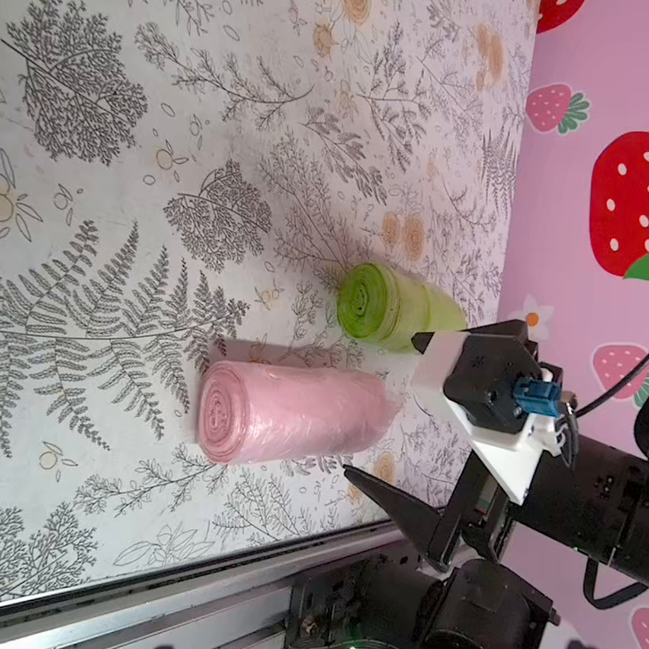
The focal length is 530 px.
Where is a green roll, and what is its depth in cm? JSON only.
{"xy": [393, 304], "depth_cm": 38.0}
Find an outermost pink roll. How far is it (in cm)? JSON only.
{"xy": [270, 411], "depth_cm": 29.2}
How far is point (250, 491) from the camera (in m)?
0.344
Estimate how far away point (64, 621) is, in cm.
24.9
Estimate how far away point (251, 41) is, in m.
0.307
